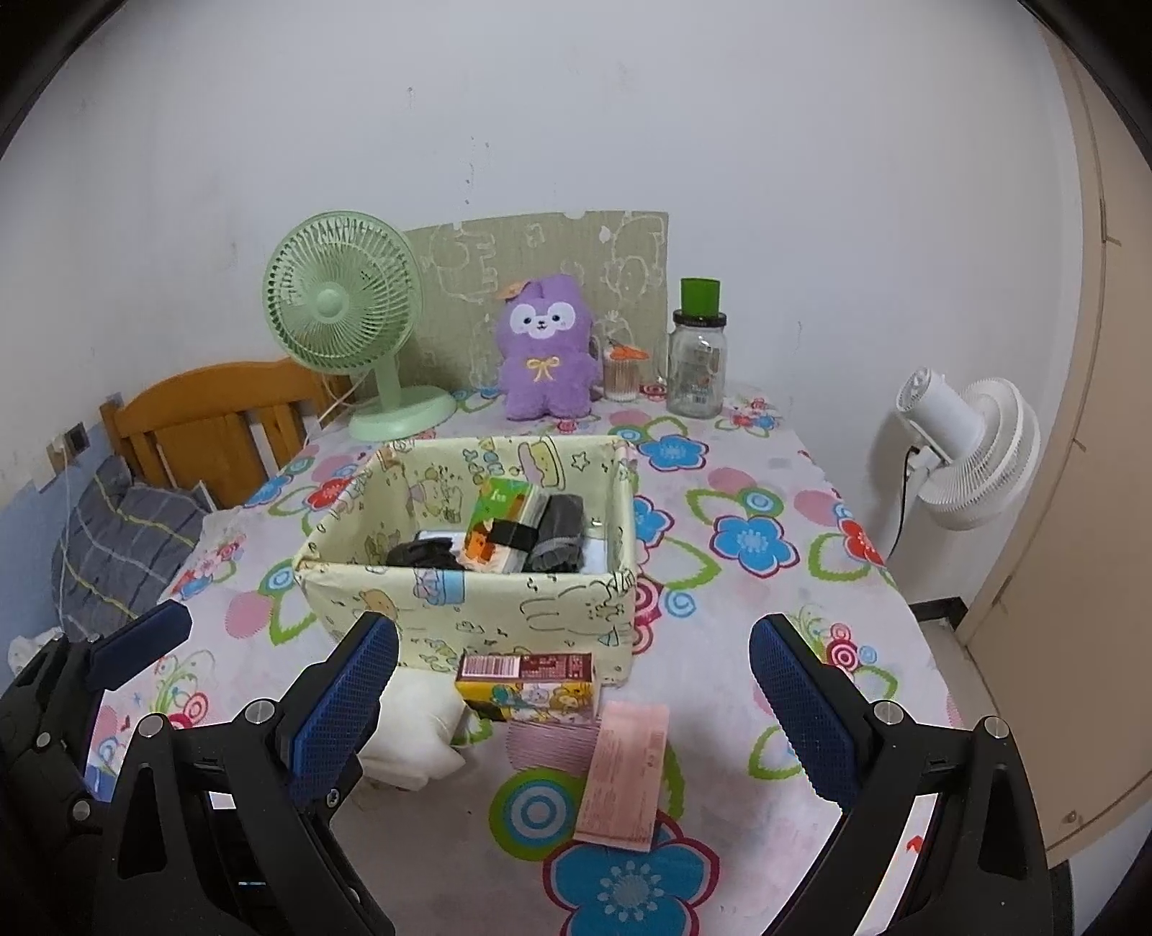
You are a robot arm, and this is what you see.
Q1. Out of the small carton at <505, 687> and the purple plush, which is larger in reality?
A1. The purple plush

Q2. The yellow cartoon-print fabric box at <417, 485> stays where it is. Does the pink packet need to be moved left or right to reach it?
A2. Left

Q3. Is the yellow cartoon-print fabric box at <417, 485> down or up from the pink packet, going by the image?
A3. Up

